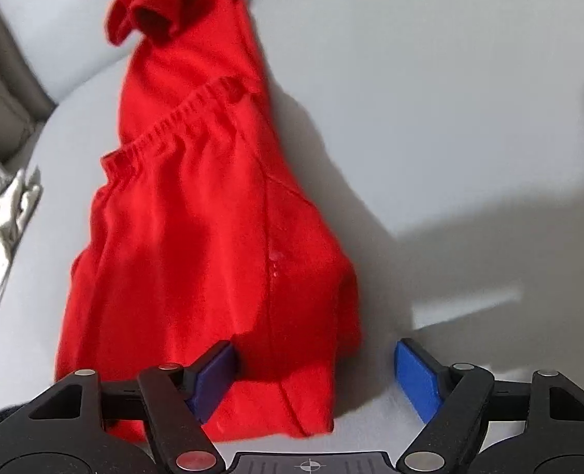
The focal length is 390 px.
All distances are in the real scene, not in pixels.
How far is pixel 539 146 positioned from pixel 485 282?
78mm

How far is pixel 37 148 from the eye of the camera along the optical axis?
505mm

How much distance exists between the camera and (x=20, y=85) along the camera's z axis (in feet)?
1.745

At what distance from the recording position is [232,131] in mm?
245

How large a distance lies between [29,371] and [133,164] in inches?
8.72

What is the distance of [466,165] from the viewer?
0.590 feet

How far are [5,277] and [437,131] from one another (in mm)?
489

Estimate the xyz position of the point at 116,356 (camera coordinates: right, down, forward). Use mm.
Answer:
(-96, 63, 188)

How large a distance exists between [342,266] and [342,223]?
2.10 inches

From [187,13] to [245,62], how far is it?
14.1 centimetres

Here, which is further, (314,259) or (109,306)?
(109,306)

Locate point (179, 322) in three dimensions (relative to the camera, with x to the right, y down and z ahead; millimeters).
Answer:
(-57, 42, 188)

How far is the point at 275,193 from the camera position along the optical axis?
19.1cm

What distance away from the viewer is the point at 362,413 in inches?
6.12

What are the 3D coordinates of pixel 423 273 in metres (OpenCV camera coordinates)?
(0.060, 0.017, 0.170)

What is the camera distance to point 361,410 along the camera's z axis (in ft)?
0.514

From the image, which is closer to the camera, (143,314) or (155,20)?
(143,314)

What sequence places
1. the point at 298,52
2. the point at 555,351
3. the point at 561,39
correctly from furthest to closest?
the point at 298,52 → the point at 561,39 → the point at 555,351

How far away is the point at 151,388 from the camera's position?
81 mm

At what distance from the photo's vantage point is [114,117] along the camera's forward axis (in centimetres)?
38.6

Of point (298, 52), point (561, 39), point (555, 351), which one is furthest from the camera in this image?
point (298, 52)

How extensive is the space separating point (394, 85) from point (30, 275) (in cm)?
39.5

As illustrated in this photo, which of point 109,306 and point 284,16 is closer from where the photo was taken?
point 109,306
